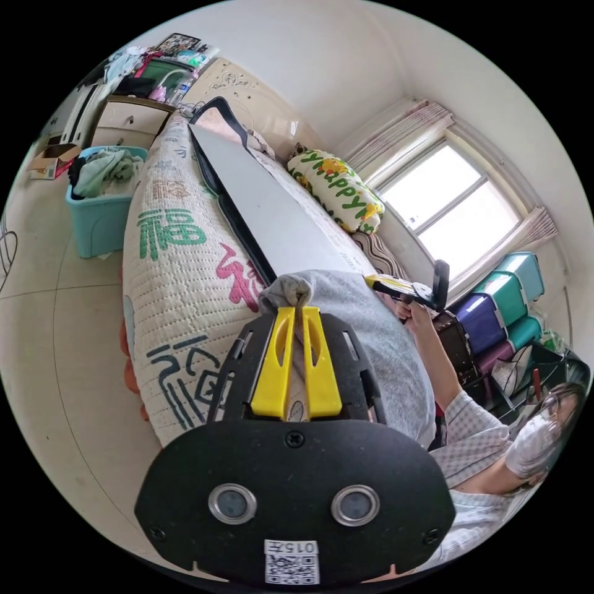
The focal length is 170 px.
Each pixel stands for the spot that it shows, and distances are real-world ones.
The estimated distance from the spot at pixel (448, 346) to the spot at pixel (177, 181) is 202 cm.
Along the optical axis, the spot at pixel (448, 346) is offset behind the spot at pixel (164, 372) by 110 cm.
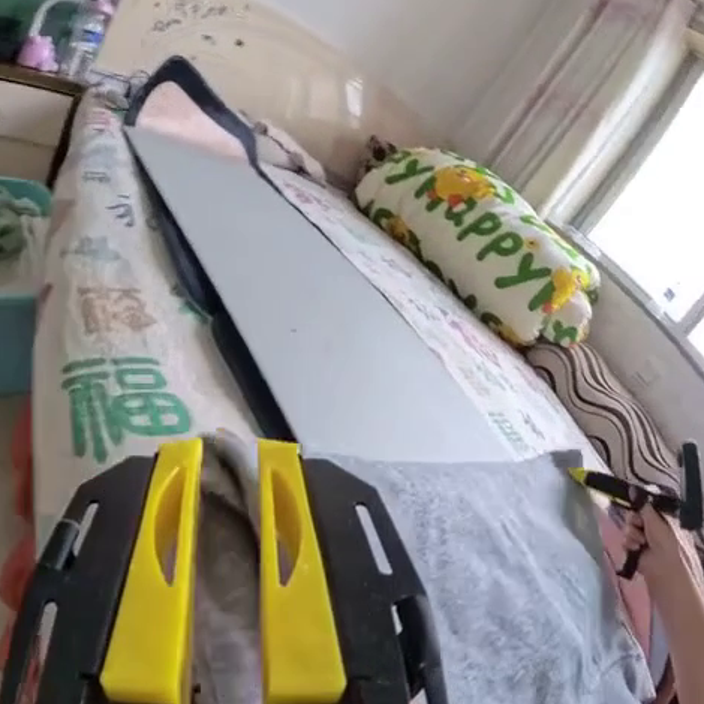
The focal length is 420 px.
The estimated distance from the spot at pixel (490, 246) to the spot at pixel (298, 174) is 96 cm.
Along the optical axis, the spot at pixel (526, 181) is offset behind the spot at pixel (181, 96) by 111 cm.
